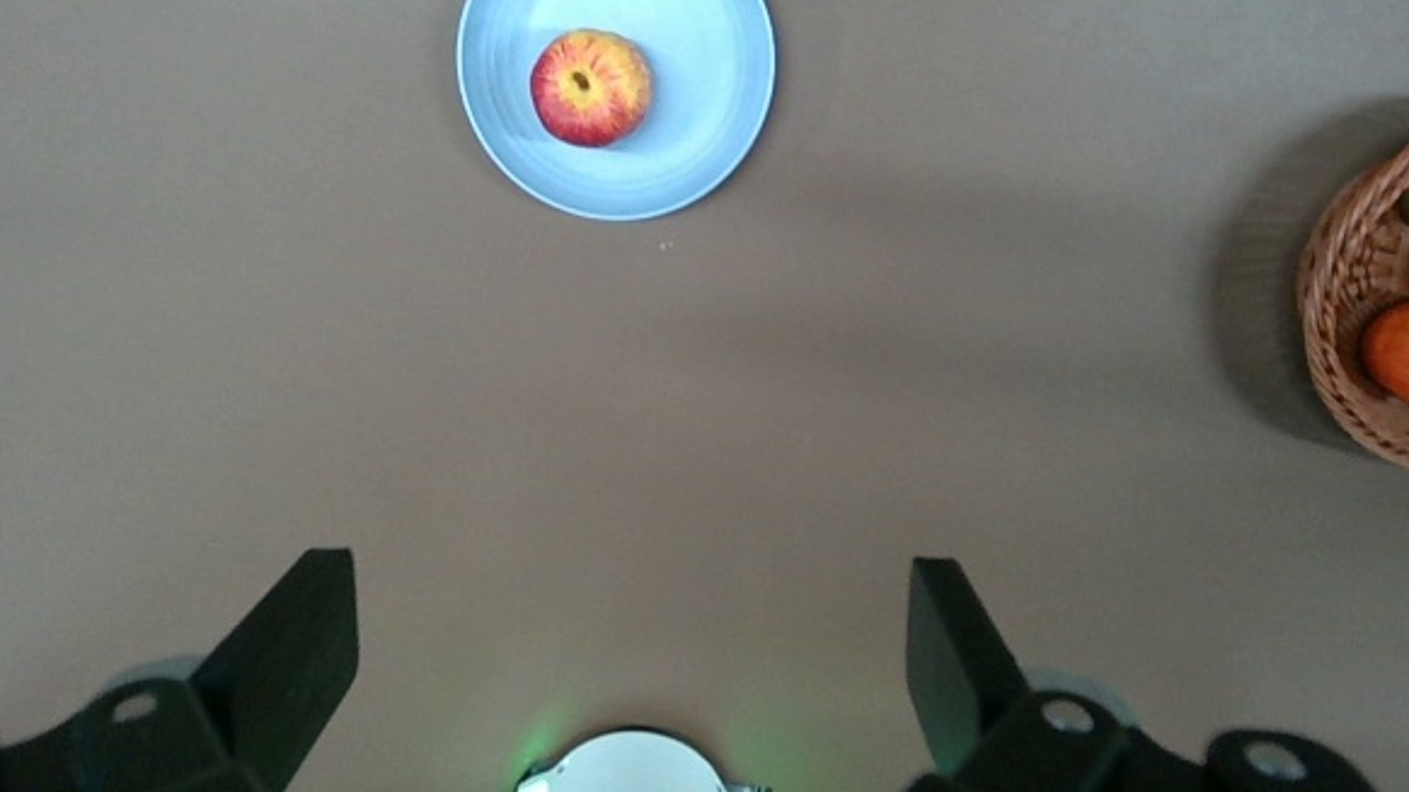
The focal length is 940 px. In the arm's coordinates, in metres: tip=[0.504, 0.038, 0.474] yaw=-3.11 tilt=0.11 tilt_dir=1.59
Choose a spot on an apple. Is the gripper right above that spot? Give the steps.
Apple: pixel (591, 83)
Spot straight below the gripper: (677, 209)
Offset right in the picture ≈ -0.047 m
Offset up in the picture ≈ 0.086 m
Picture right, in the arm's axes = (cos(yaw), sin(yaw)) = (cos(-3.11), sin(-3.11)) = (-1.000, -0.032)
Picture up, in the arm's axes = (-sin(yaw), cos(yaw)) = (0.032, -1.000)
Move = offset right × picture right + offset up × picture up = -0.047 × (-1.000, -0.032) + 0.086 × (0.032, -1.000) = (0.050, -0.084) m
New position = tip + move = (0.504, 0.038) + (0.050, -0.084) = (0.554, -0.046) m
Length of the move = √(0.050² + (-0.084)²) = 0.098 m
Lined up (within 0.02 m)? 0.098 ≥ 0.02, so no
